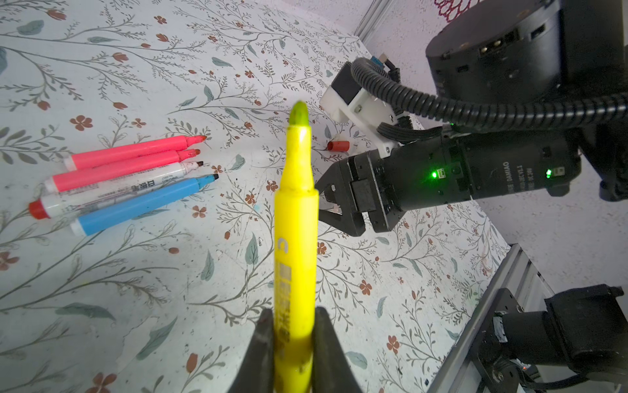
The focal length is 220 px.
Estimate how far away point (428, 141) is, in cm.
17.8
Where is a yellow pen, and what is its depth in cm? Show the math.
Pixel: (297, 195)
Opposite edges: (275, 246), (316, 248)
Apparent size = √((316 − 275)² + (248 − 246)²) = 41 px
Physical size ≈ 1.3 cm
Distance from the camera = focal length × physical size / apparent size = 220 × 1.3 / 41 = 7.0 cm
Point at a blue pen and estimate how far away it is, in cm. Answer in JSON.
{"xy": [92, 223], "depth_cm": 17.1}
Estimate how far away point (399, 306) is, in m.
0.290
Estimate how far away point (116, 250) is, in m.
0.181
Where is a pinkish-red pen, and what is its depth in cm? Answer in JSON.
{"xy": [75, 179], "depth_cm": 17.7}
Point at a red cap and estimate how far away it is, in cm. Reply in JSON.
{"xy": [36, 208], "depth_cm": 15.9}
